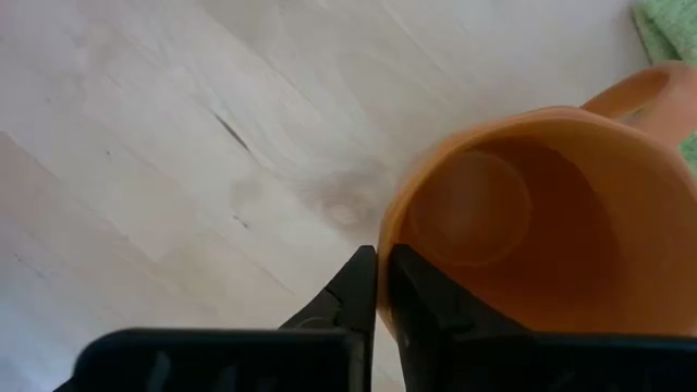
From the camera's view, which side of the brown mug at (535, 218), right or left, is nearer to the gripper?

left

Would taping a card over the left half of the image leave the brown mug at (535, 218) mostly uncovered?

yes

